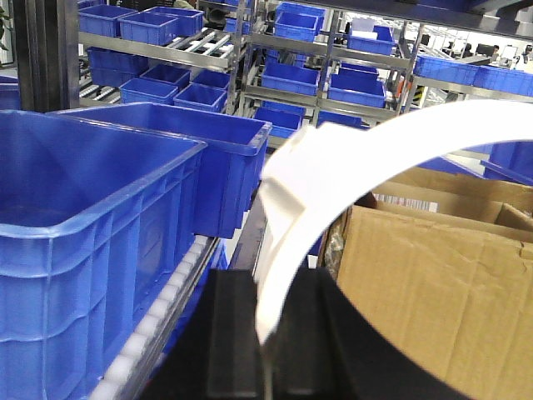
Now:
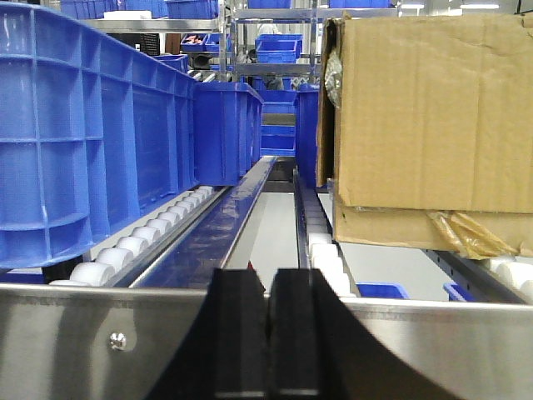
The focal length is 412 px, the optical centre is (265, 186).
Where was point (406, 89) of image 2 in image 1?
[400, 284]
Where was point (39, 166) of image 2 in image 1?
[42, 354]
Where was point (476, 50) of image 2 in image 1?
[472, 264]
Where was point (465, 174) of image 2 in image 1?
[439, 367]
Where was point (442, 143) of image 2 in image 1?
[423, 337]
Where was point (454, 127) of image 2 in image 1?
[437, 326]
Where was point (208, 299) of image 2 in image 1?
on the gripper
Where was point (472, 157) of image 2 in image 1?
[448, 354]
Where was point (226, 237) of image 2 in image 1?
hidden
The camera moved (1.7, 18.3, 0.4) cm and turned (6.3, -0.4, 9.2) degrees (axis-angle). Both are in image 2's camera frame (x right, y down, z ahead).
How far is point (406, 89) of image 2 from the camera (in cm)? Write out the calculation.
In image 1: (400, 284)
Lens distortion: small
Corrected for the turn = (400, 284) rotated by (-6.3, 0.4, -9.2) degrees = (425, 309)
Shift in y = 309 - 89 = 220 px
Pixels from centre = 309 - 186 = 123 px
Depth = (focal length * move down - pixels from centre * move ahead) / shift = (412 * 18.3 - 123 * 0.4) / 220 = (7539.6 - 49.2) / 220 = 7490.4 / 220 = 34.0 cm
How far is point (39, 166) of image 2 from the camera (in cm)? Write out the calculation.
In image 1: (42, 354)
Lens distortion: small
Corrected for the turn = (42, 354) rotated by (-6.3, 0.4, -9.2) degrees = (68, 445)
Shift in y = 445 - 166 = 279 px
Pixels from centre = 445 - 186 = 259 px
Depth = (focal length * move down - pixels from centre * move ahead) / shift = (412 * 18.3 - 259 * 0.4) / 279 = (7539.6 - 103.6) / 279 = 7436 / 279 = 26.7 cm
